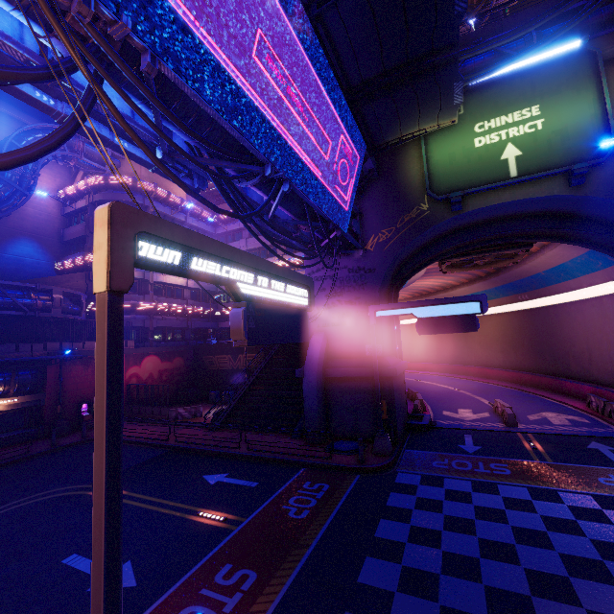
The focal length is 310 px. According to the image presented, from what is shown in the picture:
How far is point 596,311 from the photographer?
22.0 meters

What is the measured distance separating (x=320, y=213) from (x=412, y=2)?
6841 mm

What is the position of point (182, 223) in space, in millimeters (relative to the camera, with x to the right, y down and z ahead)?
(-14632, -9886, 36156)

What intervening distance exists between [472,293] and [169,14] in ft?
127

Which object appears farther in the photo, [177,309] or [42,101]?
[177,309]

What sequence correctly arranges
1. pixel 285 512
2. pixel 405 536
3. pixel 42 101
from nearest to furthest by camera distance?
pixel 42 101 < pixel 405 536 < pixel 285 512

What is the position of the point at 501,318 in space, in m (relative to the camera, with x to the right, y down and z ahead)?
(22.03, 1.25, 34.81)

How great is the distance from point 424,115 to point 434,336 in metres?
37.7

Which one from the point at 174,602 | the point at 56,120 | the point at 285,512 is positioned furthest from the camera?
the point at 285,512

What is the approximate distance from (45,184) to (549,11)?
4155cm

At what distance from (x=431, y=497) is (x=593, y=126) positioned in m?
17.3

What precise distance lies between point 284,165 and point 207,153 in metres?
2.24

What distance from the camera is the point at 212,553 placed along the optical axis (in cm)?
873

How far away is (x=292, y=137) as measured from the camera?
30.7 ft

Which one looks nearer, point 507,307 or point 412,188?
point 412,188

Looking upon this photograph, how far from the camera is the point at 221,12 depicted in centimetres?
629

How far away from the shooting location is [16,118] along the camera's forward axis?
2967 cm

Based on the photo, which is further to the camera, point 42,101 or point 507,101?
point 507,101

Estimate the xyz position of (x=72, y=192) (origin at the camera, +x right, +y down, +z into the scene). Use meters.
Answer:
(-23.91, -11.69, 31.30)

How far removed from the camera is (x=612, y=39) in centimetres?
1384

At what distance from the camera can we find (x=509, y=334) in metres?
33.6

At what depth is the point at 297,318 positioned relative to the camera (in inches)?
275

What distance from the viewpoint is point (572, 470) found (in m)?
12.4
